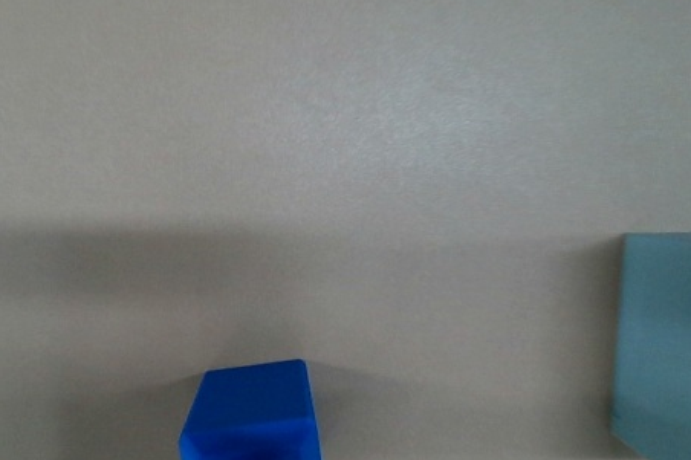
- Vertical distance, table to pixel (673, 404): 3.9 centimetres
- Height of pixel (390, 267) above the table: 0.0 centimetres
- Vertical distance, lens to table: 24.3 centimetres
